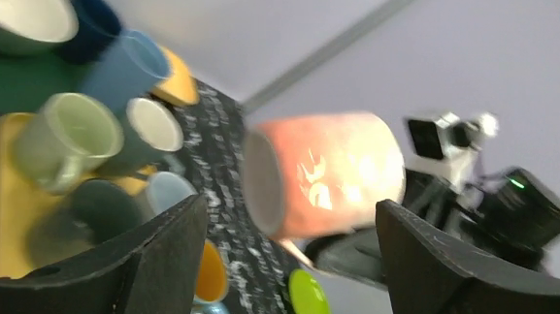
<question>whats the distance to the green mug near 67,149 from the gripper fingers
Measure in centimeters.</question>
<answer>Approximately 35.2 centimeters</answer>
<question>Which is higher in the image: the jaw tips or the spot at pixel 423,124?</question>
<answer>The spot at pixel 423,124</answer>
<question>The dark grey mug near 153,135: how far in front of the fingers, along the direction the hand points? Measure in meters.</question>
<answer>Approximately 0.259 meters</answer>
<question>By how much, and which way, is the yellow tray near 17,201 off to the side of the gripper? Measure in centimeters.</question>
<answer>30.6 centimeters left</answer>
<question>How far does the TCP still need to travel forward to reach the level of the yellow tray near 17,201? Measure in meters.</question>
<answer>Approximately 0.146 meters</answer>
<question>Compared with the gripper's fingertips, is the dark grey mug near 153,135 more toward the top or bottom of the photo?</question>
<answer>Top</answer>
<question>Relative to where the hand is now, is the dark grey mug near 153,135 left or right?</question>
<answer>Left</answer>
